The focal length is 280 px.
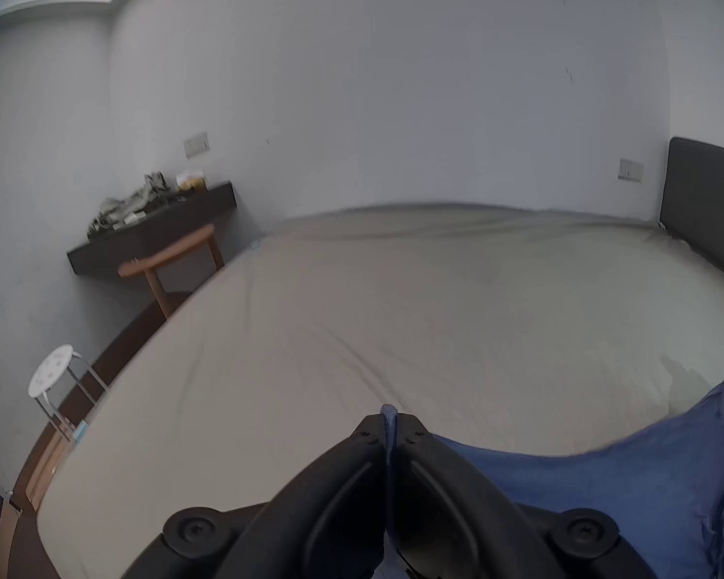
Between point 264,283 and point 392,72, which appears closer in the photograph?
point 264,283

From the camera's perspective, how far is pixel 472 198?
1127mm

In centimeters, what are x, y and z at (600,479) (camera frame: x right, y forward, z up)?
(25.4, 17.5, -20.8)

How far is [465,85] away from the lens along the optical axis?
0.880 metres

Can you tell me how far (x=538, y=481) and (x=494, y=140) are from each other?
1196 millimetres

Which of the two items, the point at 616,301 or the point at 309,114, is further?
the point at 309,114

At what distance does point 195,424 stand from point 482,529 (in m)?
0.461

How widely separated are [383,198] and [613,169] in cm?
115.3

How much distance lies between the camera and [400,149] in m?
1.081

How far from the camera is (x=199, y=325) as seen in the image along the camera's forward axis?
606 millimetres

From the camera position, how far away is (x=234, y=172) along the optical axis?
1.254 meters

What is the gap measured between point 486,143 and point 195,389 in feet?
4.166

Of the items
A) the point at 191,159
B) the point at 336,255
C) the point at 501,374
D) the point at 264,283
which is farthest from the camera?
the point at 191,159

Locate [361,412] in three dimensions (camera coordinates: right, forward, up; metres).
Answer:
(-0.003, 0.359, -0.169)

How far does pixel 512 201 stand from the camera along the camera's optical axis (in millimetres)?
1088

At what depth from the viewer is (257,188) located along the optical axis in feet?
4.210

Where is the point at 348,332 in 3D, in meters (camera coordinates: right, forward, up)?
(-0.027, 0.515, -0.080)

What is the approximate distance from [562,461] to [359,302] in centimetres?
47.6

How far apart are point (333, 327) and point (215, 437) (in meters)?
0.293

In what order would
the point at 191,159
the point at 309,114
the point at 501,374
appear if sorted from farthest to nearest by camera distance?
the point at 191,159
the point at 309,114
the point at 501,374

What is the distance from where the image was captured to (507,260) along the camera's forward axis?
67.6cm

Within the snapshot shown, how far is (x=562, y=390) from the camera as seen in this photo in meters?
0.316

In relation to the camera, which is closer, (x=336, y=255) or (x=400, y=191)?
(x=336, y=255)
